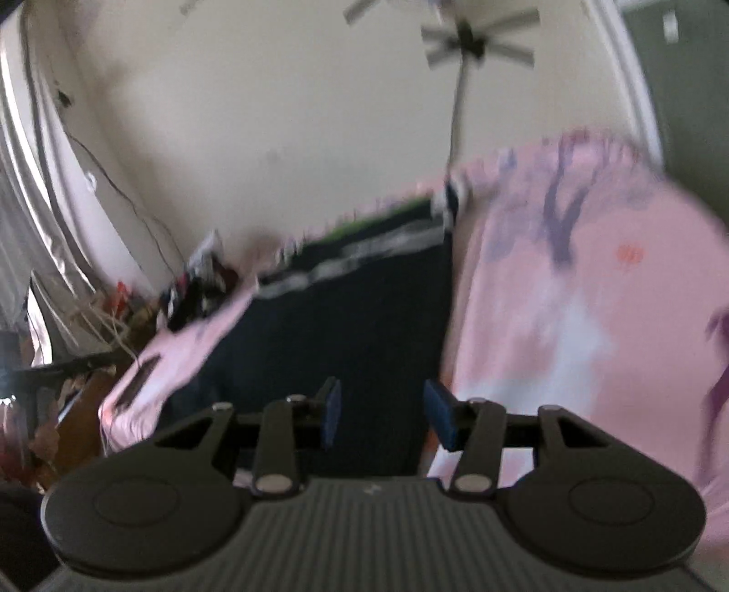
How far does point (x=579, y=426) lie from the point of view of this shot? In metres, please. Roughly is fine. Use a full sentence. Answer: The z-distance from the camera to point (x=579, y=426) is 0.07 metres.
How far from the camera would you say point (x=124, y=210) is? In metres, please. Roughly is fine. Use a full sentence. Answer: Judging by eye, point (x=124, y=210) is 0.87 metres from the camera.
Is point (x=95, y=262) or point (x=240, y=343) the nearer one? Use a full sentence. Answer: Comparing point (x=95, y=262) and point (x=240, y=343), the smaller distance from the camera belongs to point (x=240, y=343).
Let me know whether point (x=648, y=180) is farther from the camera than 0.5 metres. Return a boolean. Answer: false
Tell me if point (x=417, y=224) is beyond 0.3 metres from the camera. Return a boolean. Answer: true
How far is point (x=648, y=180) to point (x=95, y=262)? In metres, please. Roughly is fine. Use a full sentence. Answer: A string stretched from point (x=648, y=180) to point (x=95, y=262) would measure 1.59 metres.
